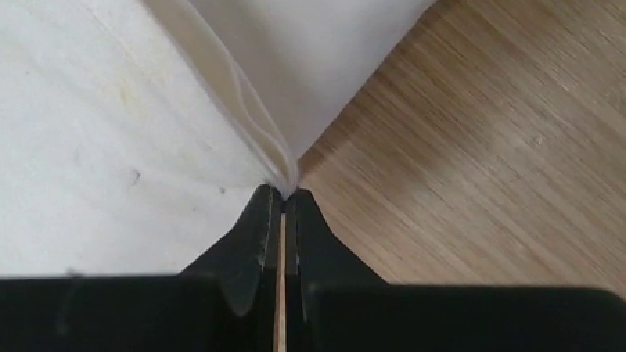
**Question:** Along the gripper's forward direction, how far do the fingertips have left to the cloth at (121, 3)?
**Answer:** 1.7 in.

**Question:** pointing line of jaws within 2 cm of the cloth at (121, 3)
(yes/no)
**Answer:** No.

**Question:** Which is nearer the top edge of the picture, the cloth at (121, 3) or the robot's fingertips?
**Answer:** The cloth at (121, 3).

